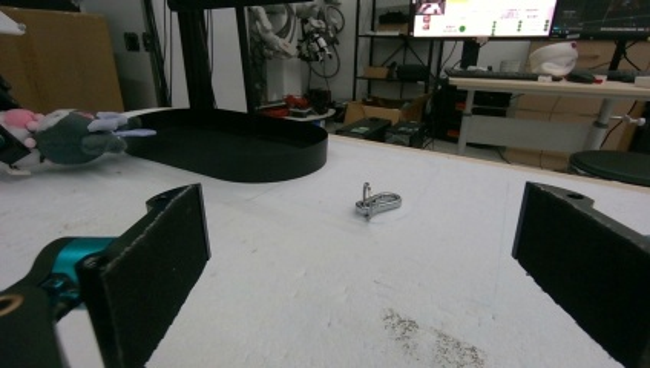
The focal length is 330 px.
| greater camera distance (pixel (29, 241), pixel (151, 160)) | pixel (151, 160) |
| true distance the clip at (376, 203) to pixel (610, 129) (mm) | 2301 |
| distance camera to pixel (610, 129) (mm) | 1905 |
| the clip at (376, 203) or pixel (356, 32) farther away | pixel (356, 32) |
